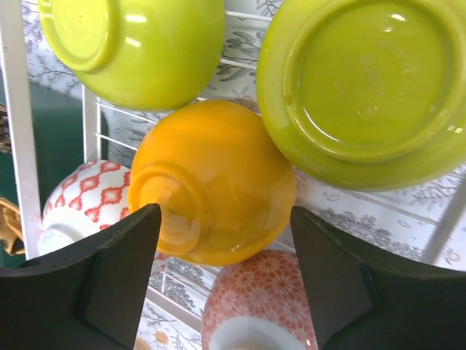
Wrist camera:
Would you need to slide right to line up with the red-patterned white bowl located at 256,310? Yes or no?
yes
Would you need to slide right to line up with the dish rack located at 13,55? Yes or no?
no
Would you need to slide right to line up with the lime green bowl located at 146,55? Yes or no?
no
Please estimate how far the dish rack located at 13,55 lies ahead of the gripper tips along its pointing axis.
90 millimeters.
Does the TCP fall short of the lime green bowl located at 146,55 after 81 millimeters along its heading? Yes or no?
no
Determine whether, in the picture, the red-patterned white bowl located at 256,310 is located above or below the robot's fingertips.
Below.
